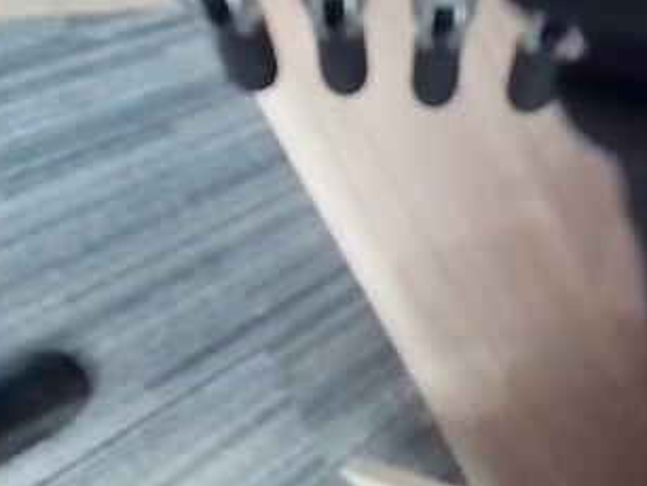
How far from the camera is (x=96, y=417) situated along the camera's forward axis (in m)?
0.570

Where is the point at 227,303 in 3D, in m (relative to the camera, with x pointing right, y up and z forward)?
(-0.086, -0.054, 0.618)

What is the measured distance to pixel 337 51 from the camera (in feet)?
0.533

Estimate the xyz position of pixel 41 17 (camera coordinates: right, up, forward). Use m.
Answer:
(-0.241, 0.198, 0.601)

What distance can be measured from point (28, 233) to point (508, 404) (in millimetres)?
462

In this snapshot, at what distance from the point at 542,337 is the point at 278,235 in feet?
0.973

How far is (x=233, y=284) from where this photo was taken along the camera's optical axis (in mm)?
624

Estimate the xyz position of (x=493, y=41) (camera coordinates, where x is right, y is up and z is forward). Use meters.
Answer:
(0.191, 0.230, 0.694)

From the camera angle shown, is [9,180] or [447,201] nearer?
[9,180]

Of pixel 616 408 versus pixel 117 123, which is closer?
pixel 117 123

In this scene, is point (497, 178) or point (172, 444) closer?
point (172, 444)

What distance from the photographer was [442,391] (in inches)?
25.48

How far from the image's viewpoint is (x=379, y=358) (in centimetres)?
66.3

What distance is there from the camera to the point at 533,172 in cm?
68.8

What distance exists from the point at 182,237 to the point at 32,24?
22.1 centimetres

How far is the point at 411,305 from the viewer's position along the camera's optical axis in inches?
24.30

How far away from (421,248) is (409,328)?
82mm

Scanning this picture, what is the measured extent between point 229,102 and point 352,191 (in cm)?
15.2

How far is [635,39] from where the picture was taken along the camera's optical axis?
0.046m

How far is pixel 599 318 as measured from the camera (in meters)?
0.689

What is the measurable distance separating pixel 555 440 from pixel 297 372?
0.909ft
